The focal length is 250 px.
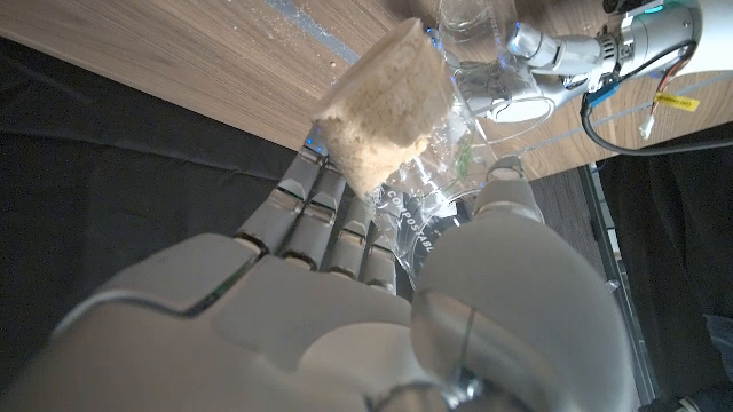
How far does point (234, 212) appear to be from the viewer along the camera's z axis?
0.459 meters

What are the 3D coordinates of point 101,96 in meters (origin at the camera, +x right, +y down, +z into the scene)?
(-0.400, -0.163, 0.378)

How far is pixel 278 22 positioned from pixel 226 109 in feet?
0.653

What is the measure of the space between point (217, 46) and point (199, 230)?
0.841 feet

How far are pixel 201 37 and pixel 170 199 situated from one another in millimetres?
227

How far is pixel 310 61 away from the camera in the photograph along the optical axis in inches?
14.17

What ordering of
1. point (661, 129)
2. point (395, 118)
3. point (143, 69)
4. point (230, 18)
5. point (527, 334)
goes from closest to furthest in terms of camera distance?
1. point (527, 334)
2. point (395, 118)
3. point (230, 18)
4. point (143, 69)
5. point (661, 129)

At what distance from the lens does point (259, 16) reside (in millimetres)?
300

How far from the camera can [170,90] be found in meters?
0.398

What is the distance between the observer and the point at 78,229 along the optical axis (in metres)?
0.334

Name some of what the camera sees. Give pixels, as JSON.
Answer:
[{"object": "sugar", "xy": [378, 115]}]

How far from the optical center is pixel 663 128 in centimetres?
53.8

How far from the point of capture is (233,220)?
0.454 meters

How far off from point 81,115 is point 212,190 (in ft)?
0.595

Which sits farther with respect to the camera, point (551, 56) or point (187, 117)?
point (187, 117)

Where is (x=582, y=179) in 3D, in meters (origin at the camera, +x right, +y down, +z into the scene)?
(1.283, -0.202, 1.544)

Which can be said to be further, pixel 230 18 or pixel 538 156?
pixel 538 156

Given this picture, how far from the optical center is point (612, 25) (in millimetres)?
247
